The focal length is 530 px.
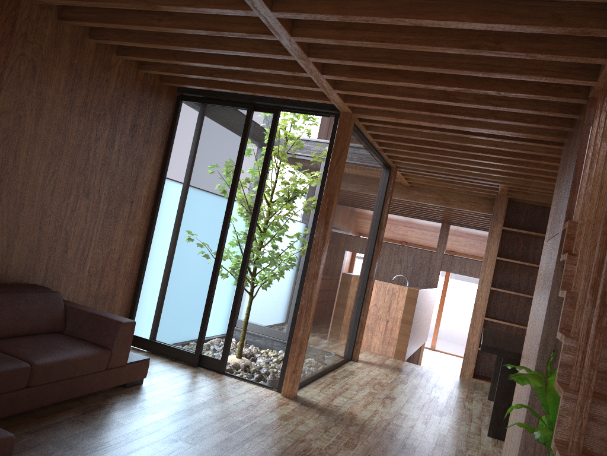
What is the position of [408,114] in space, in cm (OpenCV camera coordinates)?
(74, -89, 403)

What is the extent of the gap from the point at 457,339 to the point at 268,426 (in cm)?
837

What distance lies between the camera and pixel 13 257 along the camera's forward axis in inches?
136

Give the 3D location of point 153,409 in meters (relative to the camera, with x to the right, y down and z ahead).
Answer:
(-0.99, 1.11, 3.28)

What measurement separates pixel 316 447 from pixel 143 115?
9.58 feet

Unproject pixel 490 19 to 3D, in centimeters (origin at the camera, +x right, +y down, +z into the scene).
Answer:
(77, -91, 227)

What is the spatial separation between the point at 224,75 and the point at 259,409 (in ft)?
8.06

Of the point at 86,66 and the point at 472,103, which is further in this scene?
the point at 86,66

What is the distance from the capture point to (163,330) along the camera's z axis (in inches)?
180

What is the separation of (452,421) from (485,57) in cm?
301

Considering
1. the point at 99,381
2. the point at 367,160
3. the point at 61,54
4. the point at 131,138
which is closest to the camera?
the point at 99,381

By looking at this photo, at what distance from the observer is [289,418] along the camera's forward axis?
11.9 feet

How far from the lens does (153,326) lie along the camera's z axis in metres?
4.60

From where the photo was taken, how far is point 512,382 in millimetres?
4191

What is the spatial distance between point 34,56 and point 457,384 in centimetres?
519

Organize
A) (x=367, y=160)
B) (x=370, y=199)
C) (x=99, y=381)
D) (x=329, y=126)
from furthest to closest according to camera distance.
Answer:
(x=329, y=126) > (x=370, y=199) > (x=367, y=160) > (x=99, y=381)

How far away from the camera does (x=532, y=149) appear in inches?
165

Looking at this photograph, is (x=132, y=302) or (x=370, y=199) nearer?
(x=132, y=302)

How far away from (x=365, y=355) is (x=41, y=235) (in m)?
4.19

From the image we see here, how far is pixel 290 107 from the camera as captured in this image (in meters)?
4.38

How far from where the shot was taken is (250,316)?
6.57m

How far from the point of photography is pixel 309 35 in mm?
2841

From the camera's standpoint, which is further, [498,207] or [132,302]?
[498,207]
